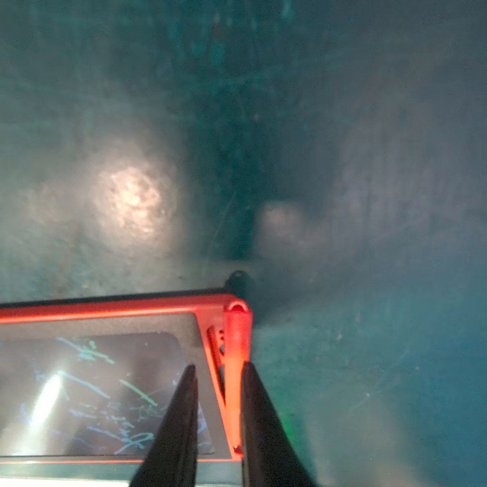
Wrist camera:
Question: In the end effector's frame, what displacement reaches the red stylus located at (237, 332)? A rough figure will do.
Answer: Right by 7 mm, up by 18 mm, forward by 5 mm.

